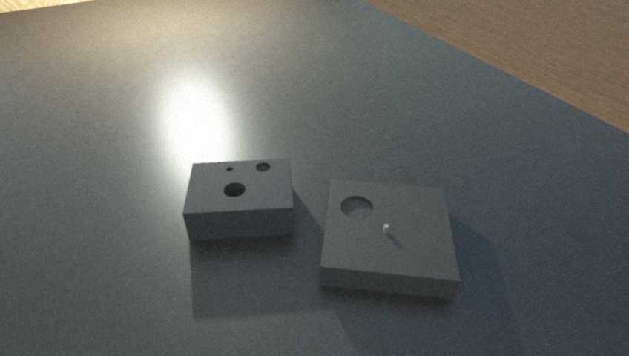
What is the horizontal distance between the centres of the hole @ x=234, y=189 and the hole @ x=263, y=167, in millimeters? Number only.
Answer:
51
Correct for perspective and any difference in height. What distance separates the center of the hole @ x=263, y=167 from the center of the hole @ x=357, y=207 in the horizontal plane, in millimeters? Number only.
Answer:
123
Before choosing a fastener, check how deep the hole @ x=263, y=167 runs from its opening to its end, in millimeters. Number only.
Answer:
6
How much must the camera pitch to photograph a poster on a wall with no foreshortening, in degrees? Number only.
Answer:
40
